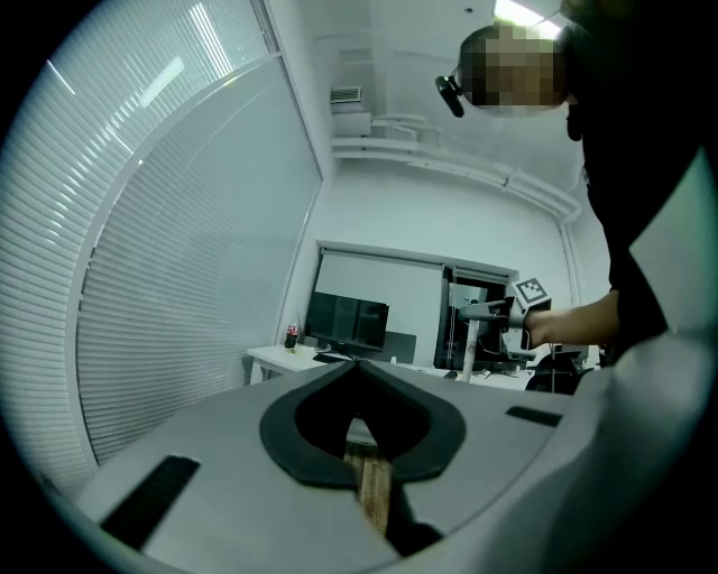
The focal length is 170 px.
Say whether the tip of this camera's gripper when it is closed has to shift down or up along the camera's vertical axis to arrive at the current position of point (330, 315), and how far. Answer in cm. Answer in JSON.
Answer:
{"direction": "down", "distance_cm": 19.9}

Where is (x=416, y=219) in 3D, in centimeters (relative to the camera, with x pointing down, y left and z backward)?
(-66.4, -62.5, -162.8)

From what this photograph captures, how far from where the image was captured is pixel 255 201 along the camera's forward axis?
0.79m

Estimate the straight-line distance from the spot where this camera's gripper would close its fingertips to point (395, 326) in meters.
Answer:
1.49

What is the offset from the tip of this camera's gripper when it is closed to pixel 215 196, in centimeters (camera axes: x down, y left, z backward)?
(-42.2, 60.3, -43.7)

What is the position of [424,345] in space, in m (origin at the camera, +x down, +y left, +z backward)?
(0.577, -0.628, -1.438)

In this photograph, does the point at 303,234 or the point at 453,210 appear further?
the point at 453,210

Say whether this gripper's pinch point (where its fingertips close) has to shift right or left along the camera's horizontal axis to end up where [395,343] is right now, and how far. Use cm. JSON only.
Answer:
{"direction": "right", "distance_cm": 30.2}

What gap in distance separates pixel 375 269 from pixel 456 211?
1.13 meters

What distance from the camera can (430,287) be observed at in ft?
5.17

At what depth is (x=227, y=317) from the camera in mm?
725

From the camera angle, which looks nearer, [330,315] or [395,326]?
[330,315]

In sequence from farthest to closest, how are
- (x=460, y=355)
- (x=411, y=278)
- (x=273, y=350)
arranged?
(x=411, y=278) → (x=460, y=355) → (x=273, y=350)

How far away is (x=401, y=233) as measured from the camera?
1.59 m

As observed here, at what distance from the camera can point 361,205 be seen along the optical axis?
5.654 ft

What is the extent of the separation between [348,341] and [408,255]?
39.20 inches

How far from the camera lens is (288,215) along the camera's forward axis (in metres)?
1.14

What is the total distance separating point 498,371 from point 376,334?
3.452 ft

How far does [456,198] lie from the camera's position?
65.85 inches

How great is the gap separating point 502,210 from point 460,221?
71.4cm

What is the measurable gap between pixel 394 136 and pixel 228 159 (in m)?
1.90

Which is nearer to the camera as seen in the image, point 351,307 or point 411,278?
point 351,307

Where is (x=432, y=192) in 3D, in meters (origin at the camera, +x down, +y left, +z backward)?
(-1.052, -0.878, -1.715)

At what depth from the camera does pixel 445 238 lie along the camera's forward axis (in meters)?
1.55

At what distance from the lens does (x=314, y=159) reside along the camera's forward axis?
1.30 metres

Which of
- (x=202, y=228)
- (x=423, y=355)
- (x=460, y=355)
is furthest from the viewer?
(x=423, y=355)

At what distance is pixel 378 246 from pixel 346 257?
367mm
